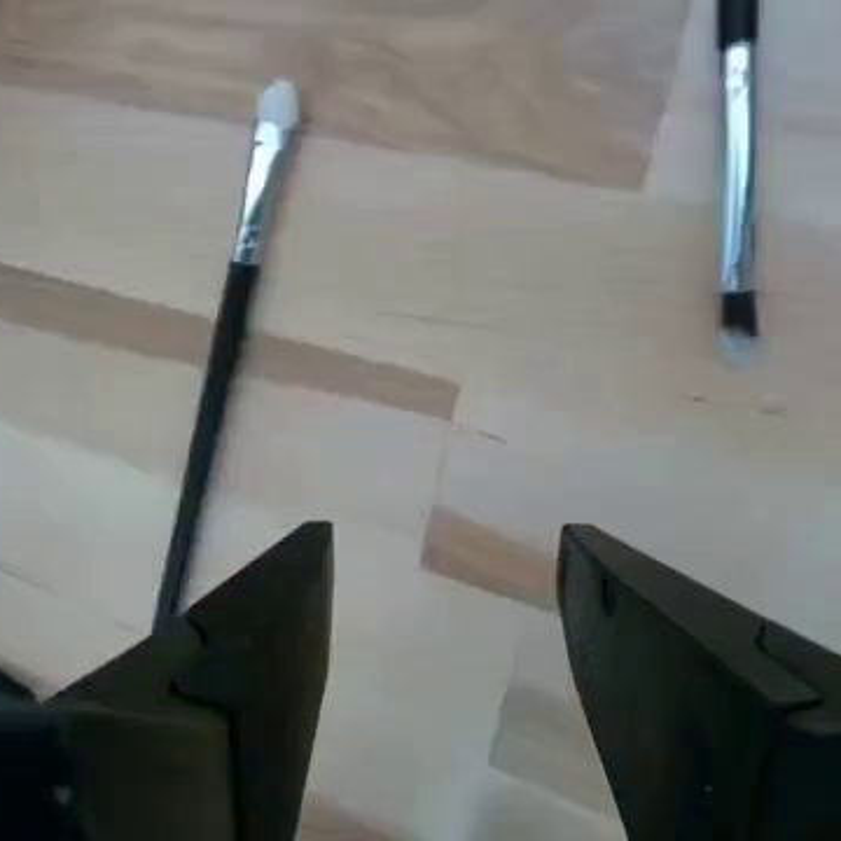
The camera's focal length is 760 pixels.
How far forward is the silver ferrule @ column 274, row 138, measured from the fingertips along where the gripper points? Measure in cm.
~7.8 cm
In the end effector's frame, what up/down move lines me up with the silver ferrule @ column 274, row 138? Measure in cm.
up by 5.6 cm
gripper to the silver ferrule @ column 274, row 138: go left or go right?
left
